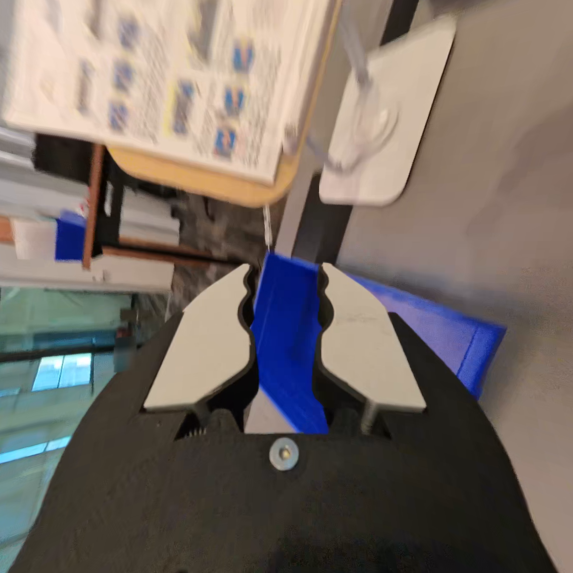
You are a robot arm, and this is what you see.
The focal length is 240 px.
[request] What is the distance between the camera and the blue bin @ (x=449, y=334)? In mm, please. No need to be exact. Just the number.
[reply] 273
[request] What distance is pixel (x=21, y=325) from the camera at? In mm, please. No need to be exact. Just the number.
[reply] 3787
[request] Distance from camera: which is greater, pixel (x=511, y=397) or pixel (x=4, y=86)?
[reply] pixel (x=4, y=86)
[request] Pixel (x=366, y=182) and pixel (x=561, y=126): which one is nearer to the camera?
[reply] pixel (x=561, y=126)
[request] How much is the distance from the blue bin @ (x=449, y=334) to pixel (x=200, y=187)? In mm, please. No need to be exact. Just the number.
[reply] 332
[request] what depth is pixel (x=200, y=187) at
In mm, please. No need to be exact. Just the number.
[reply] 279
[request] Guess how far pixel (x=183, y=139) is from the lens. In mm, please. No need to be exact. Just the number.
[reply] 271
